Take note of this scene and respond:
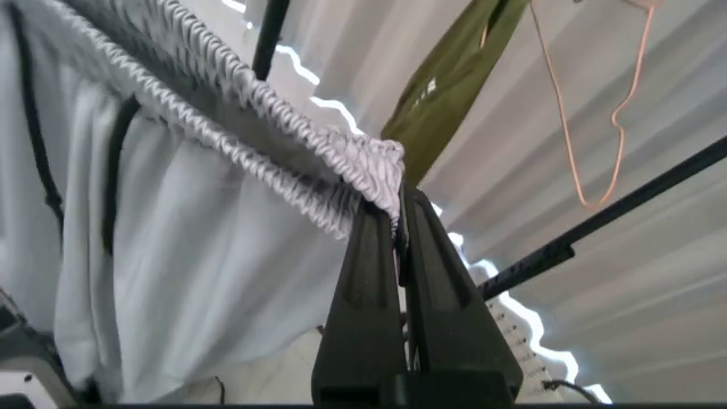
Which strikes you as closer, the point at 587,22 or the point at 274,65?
the point at 587,22

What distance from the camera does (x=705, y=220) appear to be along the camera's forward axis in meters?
0.961

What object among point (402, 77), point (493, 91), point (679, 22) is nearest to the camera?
point (679, 22)

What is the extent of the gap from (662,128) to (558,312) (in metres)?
0.755

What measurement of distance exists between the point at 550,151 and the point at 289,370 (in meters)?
1.025

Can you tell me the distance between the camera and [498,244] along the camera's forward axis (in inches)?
54.90

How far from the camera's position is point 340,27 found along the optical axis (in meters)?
1.473

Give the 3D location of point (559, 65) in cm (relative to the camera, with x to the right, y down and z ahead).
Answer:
(57.3, -39.3, 104.7)

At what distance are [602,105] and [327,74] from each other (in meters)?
1.049

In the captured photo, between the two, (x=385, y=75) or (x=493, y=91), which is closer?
(x=493, y=91)

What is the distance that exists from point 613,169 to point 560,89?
28.3 centimetres

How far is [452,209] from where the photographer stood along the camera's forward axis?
4.842 feet

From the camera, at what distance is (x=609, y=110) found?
1.010 metres

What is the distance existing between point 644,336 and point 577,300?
21.4cm

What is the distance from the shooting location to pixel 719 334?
1.020 metres

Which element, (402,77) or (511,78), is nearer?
(511,78)

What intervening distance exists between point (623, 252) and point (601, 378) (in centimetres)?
52.9

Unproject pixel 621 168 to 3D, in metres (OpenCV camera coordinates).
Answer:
(0.756, -0.096, 1.047)

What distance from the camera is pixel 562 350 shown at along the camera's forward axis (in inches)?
54.77

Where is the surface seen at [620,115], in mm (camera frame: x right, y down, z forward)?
(716, -238, 996)

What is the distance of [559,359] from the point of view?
140.8 centimetres

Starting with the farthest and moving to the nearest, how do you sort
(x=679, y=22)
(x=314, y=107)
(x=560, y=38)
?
(x=314, y=107) > (x=560, y=38) > (x=679, y=22)

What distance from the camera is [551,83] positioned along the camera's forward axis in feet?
3.550
